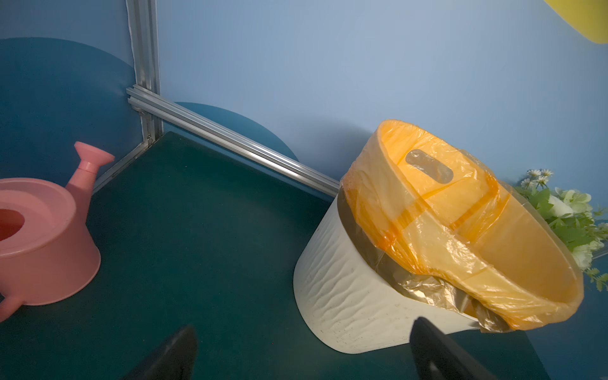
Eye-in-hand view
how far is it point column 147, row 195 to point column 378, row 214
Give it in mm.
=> about 416 millimeters
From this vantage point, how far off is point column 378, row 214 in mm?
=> about 209 millimeters
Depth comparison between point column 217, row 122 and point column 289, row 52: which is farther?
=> point column 217, row 122
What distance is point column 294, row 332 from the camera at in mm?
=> about 368 millimeters
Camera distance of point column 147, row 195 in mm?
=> about 404 millimeters
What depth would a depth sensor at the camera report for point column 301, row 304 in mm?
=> about 377 millimeters
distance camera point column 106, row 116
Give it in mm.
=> about 398 millimeters
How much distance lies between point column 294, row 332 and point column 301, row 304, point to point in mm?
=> about 44 millimeters
